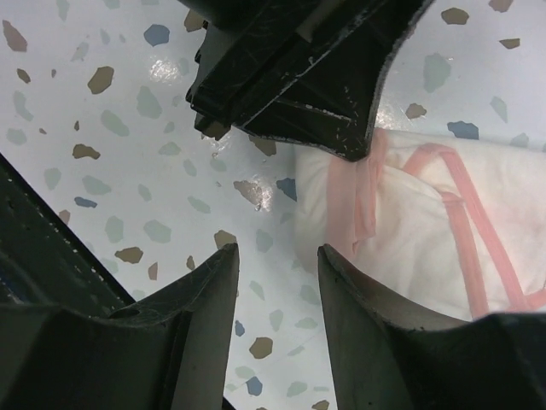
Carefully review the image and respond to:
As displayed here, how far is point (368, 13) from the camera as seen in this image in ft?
0.289

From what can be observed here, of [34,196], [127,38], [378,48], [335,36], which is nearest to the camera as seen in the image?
[335,36]

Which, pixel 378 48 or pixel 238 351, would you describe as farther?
pixel 238 351

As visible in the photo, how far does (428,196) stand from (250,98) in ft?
0.366

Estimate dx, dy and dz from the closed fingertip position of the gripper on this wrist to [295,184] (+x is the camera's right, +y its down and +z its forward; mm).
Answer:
(11, -33, 55)

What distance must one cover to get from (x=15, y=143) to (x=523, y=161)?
1.033ft

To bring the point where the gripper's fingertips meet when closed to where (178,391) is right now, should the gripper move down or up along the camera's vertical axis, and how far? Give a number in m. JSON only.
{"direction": "down", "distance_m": 0.019}

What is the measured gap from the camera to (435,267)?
0.184 m

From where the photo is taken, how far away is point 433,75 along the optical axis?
183mm

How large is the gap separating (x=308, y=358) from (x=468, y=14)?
0.226 meters

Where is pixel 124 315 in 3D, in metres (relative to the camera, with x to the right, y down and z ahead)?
(-0.034, 0.023, 0.072)

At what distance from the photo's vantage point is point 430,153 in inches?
7.18

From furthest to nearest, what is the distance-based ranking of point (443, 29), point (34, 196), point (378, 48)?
point (34, 196) > point (443, 29) > point (378, 48)

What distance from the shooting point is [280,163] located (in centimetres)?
20.4

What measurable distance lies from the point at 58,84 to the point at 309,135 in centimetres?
16.8

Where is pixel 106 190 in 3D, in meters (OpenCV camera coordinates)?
(-0.115, -0.013, 0.222)

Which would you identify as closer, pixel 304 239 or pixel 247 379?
pixel 304 239

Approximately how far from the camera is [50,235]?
0.231 metres

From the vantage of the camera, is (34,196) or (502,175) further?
(34,196)

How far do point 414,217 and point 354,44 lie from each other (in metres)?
0.100

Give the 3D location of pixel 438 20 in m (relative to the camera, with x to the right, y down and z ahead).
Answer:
(0.085, -0.101, 0.177)

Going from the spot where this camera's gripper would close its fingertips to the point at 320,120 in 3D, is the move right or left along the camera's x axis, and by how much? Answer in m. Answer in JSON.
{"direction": "right", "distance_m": 0.020}

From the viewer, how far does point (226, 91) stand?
10.7 centimetres

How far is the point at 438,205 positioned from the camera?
0.178 meters

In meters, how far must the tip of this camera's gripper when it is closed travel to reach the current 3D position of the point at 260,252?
0.070

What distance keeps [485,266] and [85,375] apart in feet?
0.671

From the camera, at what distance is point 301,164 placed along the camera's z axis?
194mm
